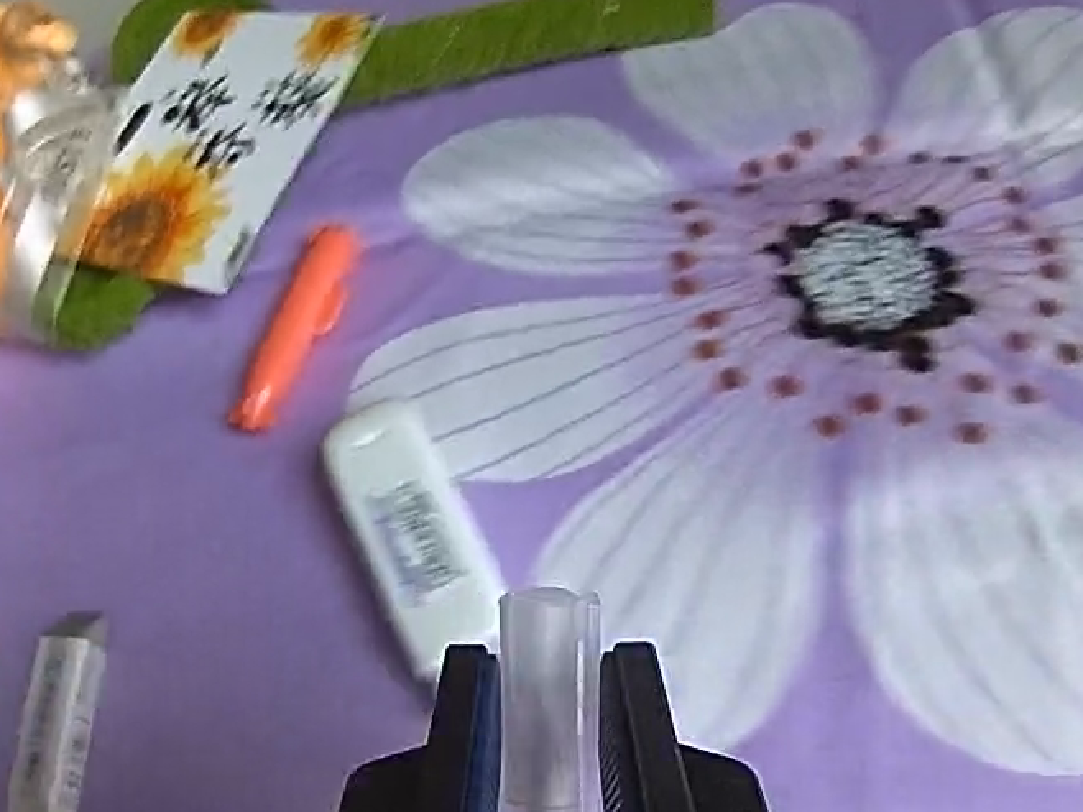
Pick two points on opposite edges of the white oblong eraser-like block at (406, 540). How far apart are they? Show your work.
Real size ≈ 2.5 cm
Edges: (363, 560), (468, 513)
Size in the image = √((468 − 363)² + (560 − 513)²) = 115 px
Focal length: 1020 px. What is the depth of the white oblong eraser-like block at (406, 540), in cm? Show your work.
Depth = focal length × real size ÷ size in the image = 1020 × 2.5 ÷ 115 = 22.2 cm
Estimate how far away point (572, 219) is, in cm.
27.6
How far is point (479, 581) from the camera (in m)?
0.209
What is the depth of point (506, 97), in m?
0.315
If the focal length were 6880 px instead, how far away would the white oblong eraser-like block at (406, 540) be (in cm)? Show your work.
Depth = focal length × real size ÷ size in the image = 6880 × 2.5 ÷ 115 = 149.6 cm
